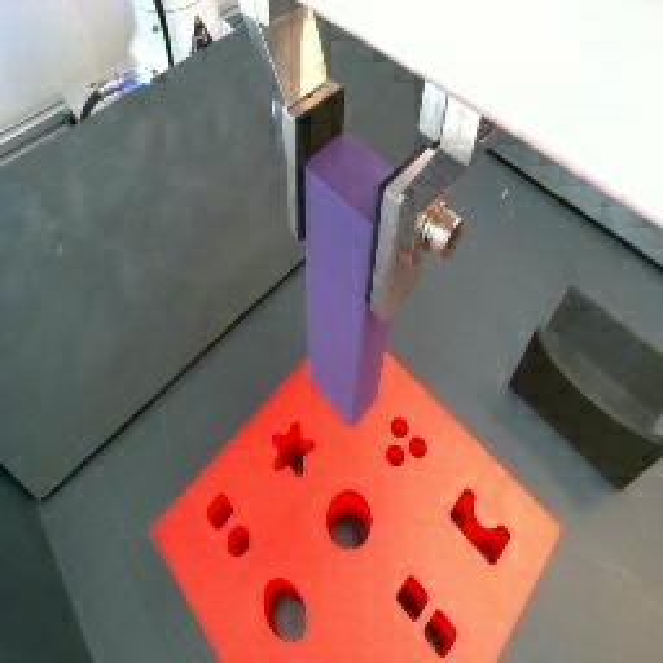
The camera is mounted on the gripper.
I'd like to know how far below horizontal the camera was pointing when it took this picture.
~54 deg
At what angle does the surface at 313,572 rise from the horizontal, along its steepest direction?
~1 deg
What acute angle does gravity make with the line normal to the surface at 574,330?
~52 deg
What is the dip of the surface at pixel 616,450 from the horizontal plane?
~88 deg
